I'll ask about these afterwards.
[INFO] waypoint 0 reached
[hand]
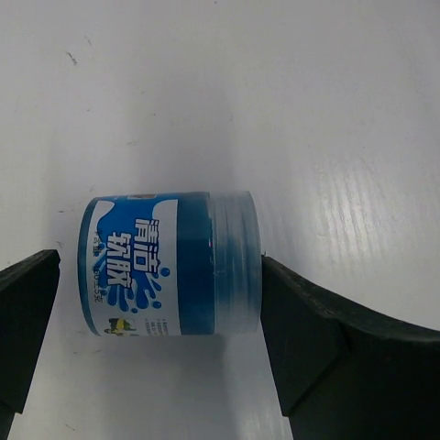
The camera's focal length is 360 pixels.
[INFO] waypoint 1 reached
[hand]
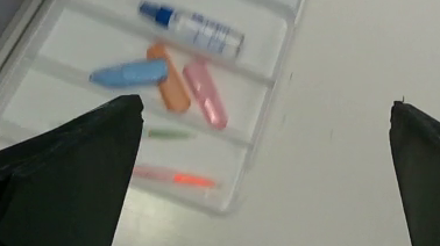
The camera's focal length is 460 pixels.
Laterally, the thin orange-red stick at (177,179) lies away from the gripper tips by 4 inches to the left.
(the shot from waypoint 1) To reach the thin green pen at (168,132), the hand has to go left.
